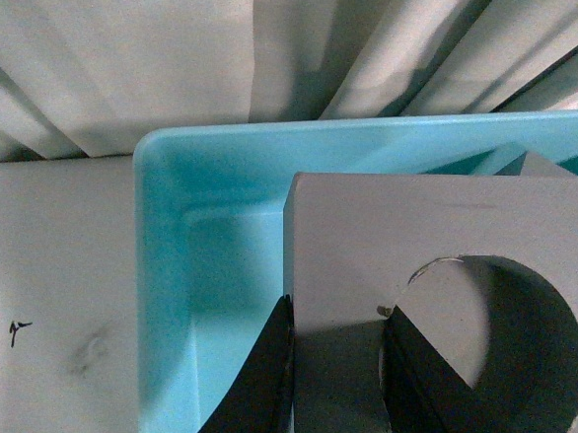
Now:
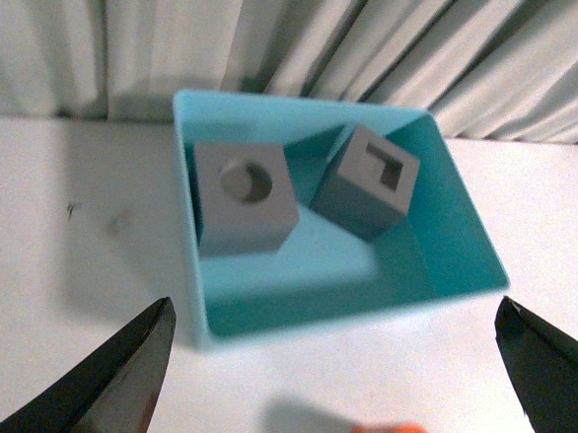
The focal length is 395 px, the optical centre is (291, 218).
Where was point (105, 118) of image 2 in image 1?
[83, 156]
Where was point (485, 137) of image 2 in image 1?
out of view
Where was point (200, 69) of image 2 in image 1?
[198, 77]
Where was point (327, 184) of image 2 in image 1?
hidden
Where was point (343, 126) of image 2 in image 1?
[490, 152]
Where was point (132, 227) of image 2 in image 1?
[111, 355]
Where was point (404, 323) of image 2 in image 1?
out of view
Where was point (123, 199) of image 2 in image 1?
[100, 303]
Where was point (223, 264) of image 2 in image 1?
hidden
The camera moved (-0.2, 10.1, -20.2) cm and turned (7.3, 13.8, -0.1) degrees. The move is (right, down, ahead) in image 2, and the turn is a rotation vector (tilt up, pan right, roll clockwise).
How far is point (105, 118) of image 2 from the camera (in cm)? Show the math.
Match in image 1: (83, 156)
Lens distortion: small
With the camera's turn undone = (83, 156) rotated by (-7.3, -13.8, 0.1) degrees = (-55, 200)
Parallax in x = -55 - 105 = -160 px
Pixels from centre = -55 - 291 = -346 px
Depth = (focal length * move right - pixels from centre * move ahead) / parallax = (395 * (-0.2) - (-346) * (-20.2)) / (-160) = (-79 - 6989.2) / (-160) = -7068.2 / (-160) = 44.2 cm
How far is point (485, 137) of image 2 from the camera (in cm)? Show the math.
Match in image 1: out of view, so can't triangulate
Estimated depth ~ 68.3 cm
